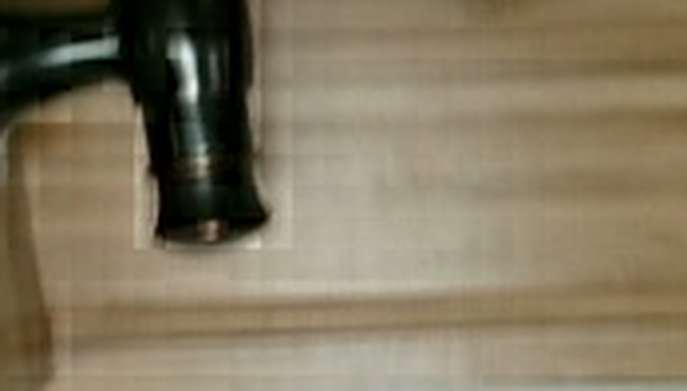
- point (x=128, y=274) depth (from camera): 31 cm.
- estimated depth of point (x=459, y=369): 31 cm.
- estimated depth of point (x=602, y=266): 31 cm.
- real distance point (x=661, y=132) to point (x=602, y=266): 4 cm.
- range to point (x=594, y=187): 31 cm.
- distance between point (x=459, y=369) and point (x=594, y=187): 6 cm.
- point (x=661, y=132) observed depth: 31 cm.
